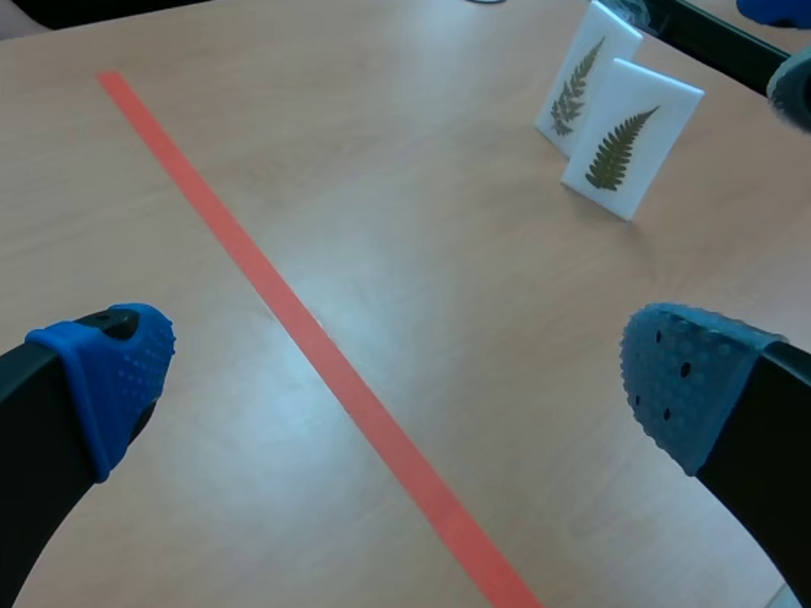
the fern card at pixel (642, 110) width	6.1 centimetres
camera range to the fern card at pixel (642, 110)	38.5 centimetres
